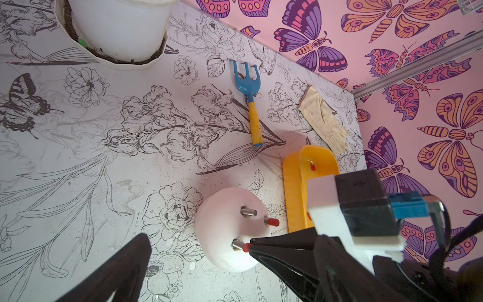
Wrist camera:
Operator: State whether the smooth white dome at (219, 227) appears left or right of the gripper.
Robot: left
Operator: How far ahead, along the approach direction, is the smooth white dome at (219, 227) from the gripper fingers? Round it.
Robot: approx. 0.10 metres
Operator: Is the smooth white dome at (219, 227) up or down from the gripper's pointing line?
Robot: down
